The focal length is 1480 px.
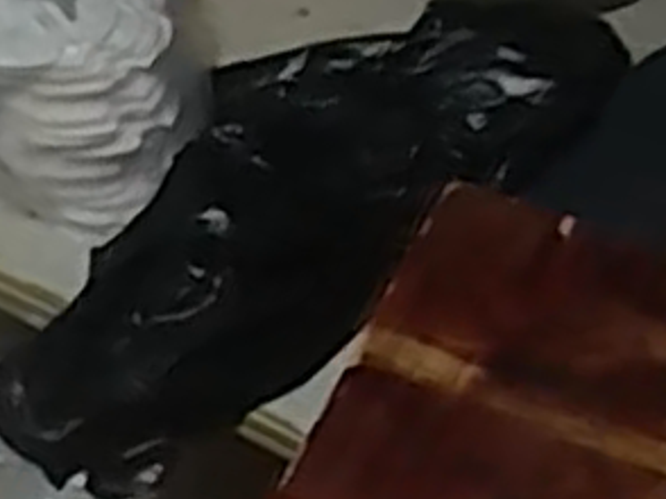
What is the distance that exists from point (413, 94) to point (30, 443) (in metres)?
0.29

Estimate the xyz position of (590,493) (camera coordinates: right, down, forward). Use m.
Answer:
(0.103, 0.097, 0.592)

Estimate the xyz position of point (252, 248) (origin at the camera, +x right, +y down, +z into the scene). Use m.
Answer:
(-0.043, -0.001, 0.793)

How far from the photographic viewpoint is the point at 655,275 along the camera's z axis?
0.67 metres

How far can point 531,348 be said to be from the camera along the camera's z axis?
64.0 cm

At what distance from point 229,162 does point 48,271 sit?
143 millimetres

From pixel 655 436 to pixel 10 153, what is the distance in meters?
0.40

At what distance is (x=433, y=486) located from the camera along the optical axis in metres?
0.59

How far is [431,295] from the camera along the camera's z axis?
655mm

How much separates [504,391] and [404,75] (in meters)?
0.29

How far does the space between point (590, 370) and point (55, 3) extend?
366mm

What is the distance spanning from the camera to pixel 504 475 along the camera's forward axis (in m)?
0.60

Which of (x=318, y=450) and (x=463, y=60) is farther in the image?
(x=463, y=60)

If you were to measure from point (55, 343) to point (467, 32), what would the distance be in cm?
30.1

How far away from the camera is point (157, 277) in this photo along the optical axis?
79.9 cm

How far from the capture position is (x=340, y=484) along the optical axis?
59.3 centimetres

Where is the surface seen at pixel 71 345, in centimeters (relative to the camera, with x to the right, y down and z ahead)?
(-14.2, 5.2, 79.9)

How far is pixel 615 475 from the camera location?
599 mm

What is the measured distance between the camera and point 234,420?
0.78 meters

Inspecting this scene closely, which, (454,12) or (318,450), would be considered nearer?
(318,450)
